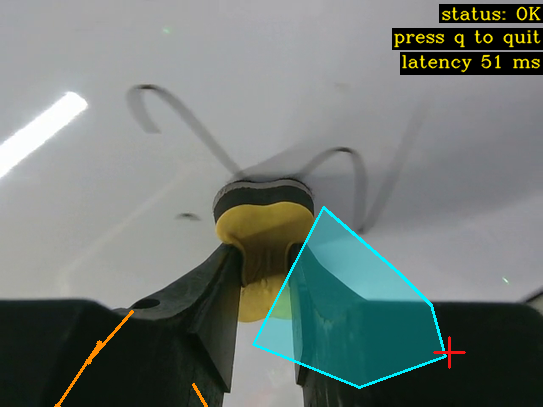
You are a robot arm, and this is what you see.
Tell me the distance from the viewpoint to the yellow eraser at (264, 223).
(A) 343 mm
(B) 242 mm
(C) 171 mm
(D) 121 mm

(D)

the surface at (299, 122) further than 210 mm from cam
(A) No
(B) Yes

(A)

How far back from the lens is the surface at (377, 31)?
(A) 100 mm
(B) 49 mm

(A)

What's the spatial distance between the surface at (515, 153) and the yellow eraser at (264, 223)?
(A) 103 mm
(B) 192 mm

(A)

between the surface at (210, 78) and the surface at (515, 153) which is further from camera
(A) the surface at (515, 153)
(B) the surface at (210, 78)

(A)

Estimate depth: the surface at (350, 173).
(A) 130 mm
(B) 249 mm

(A)

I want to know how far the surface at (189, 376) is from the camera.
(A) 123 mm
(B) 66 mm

(B)

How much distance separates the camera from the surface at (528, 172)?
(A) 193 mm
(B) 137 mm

(B)

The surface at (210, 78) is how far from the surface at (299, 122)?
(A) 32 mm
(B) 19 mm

(A)

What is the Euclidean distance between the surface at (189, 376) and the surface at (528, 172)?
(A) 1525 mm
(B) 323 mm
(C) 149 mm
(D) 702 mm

(C)

